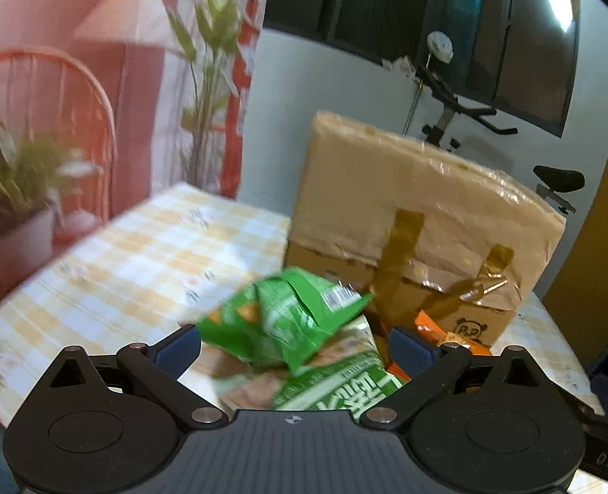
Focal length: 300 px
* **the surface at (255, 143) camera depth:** 120.9 centimeters
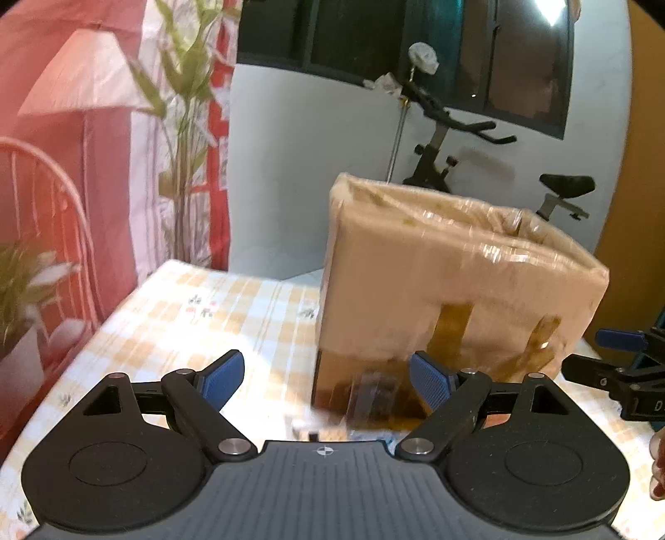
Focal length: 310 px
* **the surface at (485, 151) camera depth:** 129.2 centimeters
